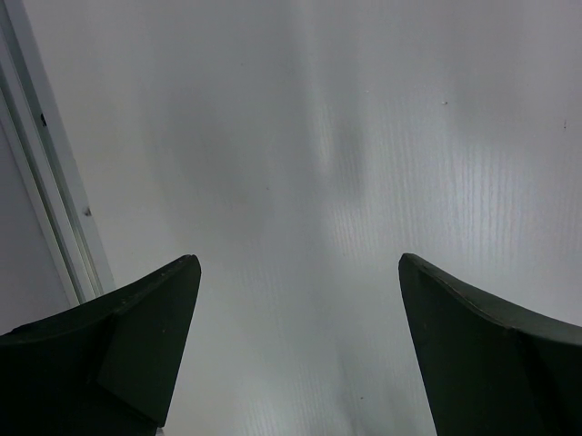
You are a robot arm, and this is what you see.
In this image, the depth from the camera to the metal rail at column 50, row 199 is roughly 28.5cm.
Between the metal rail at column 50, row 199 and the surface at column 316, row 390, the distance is 27.3cm.
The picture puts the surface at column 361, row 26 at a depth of 23.0cm.
